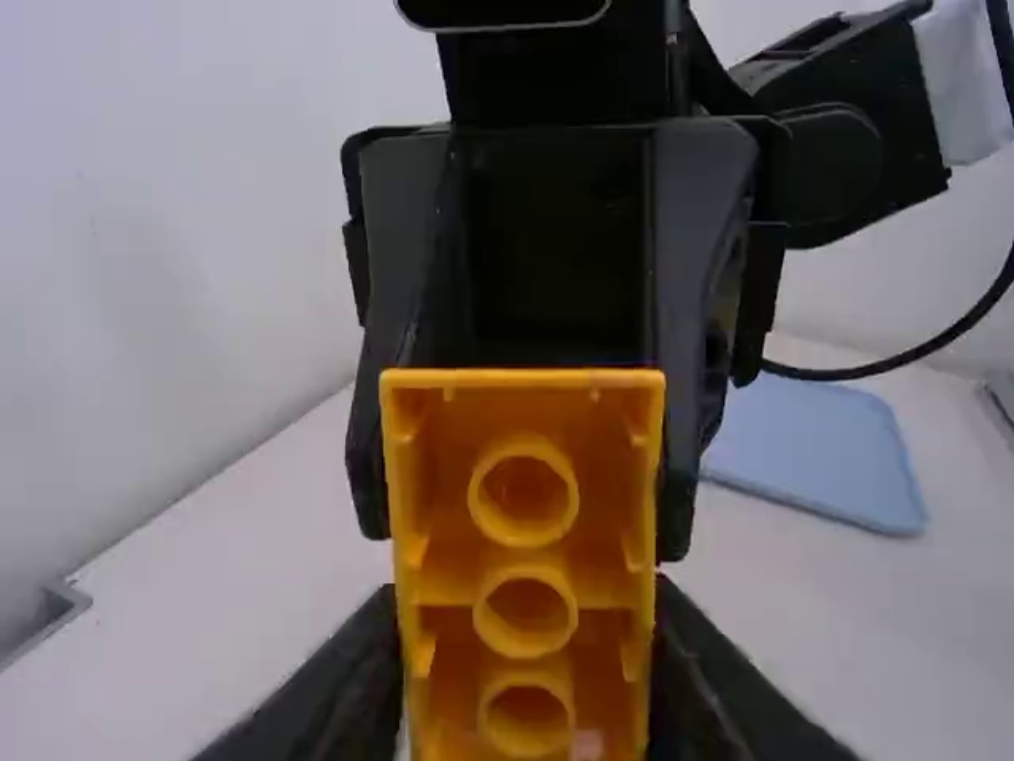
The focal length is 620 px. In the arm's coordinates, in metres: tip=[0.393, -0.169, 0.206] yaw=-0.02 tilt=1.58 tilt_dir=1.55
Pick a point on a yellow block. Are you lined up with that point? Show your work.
Yellow block: at (523, 468)
Spot straight below the gripper: (523, 611)
Error right in the picture: about -0.002 m
Error up in the picture: about -0.005 m, after correcting for the viewing angle (in raw pixels, the point is above the landing spot)
Picture right, in the arm's axes = (cos(yaw), sin(yaw)) = (cos(-0.02), sin(-0.02)) = (1.000, -0.020)
Picture up, in the arm's axes = (-sin(yaw), cos(yaw)) = (0.020, 1.000)
Move = error right * picture right + error up * picture up = -0.002 * (1.000, -0.020) + (-0.005) * (0.020, 1.000) = (-0.002, -0.005) m
Goal = tip + move = (0.393, -0.169) + (-0.002, -0.005) = (0.391, -0.174) m
Length of the move = sqrt((-0.002)^2 + (-0.005)^2) = 0.005 m
Lined up (within 0.02 m)? 0.005 < 0.02, so yes
